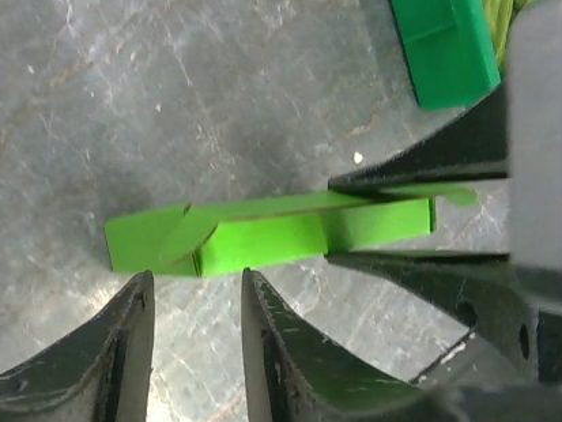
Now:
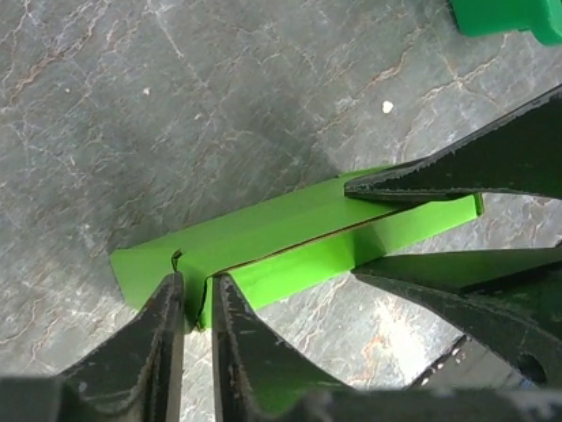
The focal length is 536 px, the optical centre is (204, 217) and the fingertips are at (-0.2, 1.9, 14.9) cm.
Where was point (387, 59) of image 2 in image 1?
[359, 117]
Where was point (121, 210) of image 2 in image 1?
[124, 207]
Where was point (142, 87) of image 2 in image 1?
[154, 103]
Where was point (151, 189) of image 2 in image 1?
[152, 193]
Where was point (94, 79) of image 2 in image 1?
[115, 89]
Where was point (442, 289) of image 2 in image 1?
[402, 259]
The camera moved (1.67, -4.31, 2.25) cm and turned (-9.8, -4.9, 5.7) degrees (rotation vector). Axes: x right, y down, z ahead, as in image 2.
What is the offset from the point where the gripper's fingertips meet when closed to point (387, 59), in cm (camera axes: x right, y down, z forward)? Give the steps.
Same point in image 1: (359, 117)
Lens distortion: small
With the camera's turn undone = (359, 117) rotated by (9.8, 4.9, -5.7) degrees = (403, -5)
Parallax in y = -5 - 59 = -64 px
Pixels from centre = -5 - 217 = -222 px
Depth = (focal length × move down - pixels from centre × move ahead) / parallax = (536 × (-4.31) - (-222) × 2.25) / (-64) = (-2310.16 - (-499.5)) / (-64) = -1810.66 / (-64) = 28.3 cm
Right of the camera = (x - centre x) × depth / focal length = (387 - 204) × 28.3 / 536 = 9.7 cm
Down from the camera = (y - centre y) × depth / focal length = (59 - 217) × 28.3 / 536 = -8.3 cm
From the fingertips = (right, down, depth) - fingertips = (9.7, -8.3, 28.3) - (-0.2, 1.9, 14.9) = (9.9, -10.2, 13.4) cm
Between the fingers? no
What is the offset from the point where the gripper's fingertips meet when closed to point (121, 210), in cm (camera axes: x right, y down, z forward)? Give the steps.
Same point in image 1: (124, 207)
Lens distortion: small
With the camera's turn undone = (124, 207) rotated by (9.8, 4.9, -5.7) degrees = (164, 121)
Parallax in y = 121 - 210 = -89 px
Pixels from centre = 121 - 217 = -96 px
Depth = (focal length × move down - pixels from centre × move ahead) / parallax = (536 × (-4.31) - (-96) × 2.25) / (-89) = (-2310.16 - (-216)) / (-89) = -2094.16 / (-89) = 23.5 cm
Right of the camera = (x - centre x) × depth / focal length = (121 - 204) × 23.5 / 536 = -3.6 cm
Down from the camera = (y - centre y) × depth / focal length = (210 - 217) × 23.5 / 536 = -0.3 cm
From the fingertips = (right, down, depth) - fingertips = (-3.6, -0.3, 23.5) - (-0.2, 1.9, 14.9) = (-3.4, -2.2, 8.6) cm
Between the fingers? no
